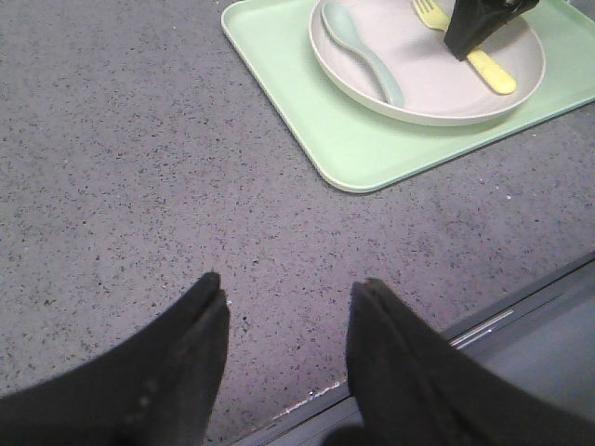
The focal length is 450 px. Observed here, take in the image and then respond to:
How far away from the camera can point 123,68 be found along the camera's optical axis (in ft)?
1.41

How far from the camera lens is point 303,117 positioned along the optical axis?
0.40 metres

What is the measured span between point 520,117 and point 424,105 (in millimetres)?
87

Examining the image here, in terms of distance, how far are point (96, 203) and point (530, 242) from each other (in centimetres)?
32.6

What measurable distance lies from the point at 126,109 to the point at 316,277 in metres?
0.23

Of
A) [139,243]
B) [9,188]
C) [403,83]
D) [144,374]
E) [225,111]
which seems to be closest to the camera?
[144,374]

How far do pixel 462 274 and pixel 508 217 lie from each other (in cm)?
6.8

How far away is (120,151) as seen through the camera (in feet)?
1.22

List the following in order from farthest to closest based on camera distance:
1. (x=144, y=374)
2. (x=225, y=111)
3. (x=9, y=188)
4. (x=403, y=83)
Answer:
(x=403, y=83) > (x=225, y=111) > (x=9, y=188) > (x=144, y=374)

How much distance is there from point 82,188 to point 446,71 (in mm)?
344

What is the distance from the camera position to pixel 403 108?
409 mm

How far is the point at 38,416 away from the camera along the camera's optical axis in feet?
0.20

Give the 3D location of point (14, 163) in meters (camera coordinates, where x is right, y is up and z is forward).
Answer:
(-0.221, 0.031, 0.358)

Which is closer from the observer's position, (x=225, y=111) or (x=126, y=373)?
(x=126, y=373)

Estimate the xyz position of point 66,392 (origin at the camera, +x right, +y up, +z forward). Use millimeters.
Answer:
(-33, -27, 66)

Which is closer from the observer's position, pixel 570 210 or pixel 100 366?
pixel 100 366

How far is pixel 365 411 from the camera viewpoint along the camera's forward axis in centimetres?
10.7

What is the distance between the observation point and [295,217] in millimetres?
344

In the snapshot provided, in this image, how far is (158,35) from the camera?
0.46 m

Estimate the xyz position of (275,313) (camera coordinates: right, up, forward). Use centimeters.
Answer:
(-1.5, -7.3, 30.0)

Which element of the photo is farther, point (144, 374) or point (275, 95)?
point (275, 95)

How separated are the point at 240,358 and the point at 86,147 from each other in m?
0.21

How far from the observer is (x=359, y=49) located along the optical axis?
446 mm
